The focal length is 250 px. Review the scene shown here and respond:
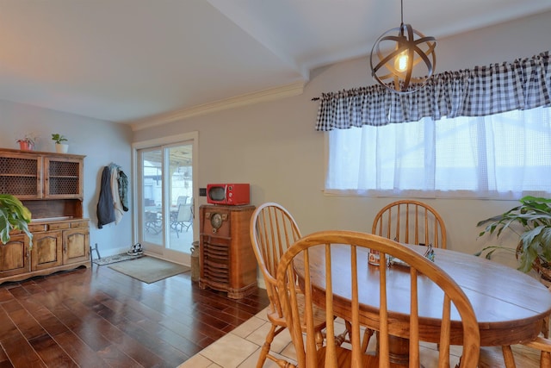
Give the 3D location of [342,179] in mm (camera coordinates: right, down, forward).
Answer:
(667, -43, 2525)

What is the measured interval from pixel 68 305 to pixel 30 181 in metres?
2.02

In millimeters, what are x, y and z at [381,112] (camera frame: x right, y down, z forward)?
(939, -631, 2230)

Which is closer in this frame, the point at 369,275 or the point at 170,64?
the point at 369,275

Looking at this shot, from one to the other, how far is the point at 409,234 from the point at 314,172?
41.7 inches

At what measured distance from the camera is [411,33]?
116 centimetres

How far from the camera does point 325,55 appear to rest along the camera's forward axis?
242 cm

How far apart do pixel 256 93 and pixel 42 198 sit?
3.17m

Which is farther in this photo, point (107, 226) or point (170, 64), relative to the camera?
point (107, 226)

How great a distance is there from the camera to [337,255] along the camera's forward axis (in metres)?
1.46

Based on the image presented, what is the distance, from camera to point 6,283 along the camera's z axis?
10.0 feet

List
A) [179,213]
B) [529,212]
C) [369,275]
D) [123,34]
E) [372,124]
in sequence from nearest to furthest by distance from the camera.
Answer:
[369,275]
[529,212]
[123,34]
[372,124]
[179,213]

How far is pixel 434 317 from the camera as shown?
77cm

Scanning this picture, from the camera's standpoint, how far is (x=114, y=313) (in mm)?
2369

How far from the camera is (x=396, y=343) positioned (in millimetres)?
1210

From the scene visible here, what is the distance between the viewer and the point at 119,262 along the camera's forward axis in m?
3.93

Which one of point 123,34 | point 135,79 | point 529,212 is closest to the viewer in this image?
point 529,212

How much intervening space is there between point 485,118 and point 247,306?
263 centimetres

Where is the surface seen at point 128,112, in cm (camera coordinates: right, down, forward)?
(-225, -109, 387)

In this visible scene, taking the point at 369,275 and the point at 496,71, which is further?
the point at 496,71

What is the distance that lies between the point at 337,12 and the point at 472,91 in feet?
3.85

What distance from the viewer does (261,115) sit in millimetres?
3096

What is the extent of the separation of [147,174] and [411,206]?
4.21 m
